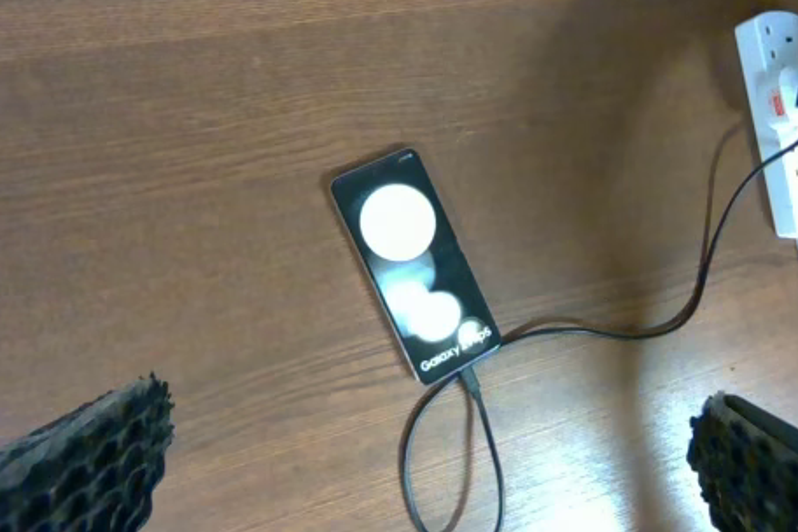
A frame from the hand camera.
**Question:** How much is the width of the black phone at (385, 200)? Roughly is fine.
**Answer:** 7 centimetres

